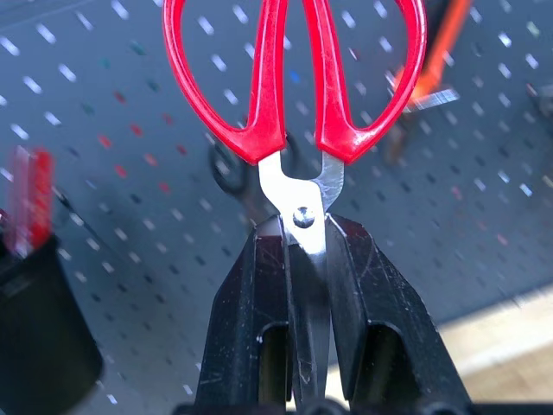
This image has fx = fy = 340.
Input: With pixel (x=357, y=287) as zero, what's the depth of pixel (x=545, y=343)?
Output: About 273mm
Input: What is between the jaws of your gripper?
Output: Red-handled scissors
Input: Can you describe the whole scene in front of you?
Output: My black gripper is holding a pair of scissors with red handles by the blades. Behind them is a dark grey perforated panel with some blurry tools near it, including an orange item at the upper right. A black cup-like container with something red is at the left, and a pale wood-like surface shows at the lower right.
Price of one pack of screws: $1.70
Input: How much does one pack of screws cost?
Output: $1.70
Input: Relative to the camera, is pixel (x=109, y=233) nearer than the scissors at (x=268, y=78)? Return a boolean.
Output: False
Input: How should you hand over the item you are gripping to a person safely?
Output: Keep the blades closed and offer the handles first, moving slowly.
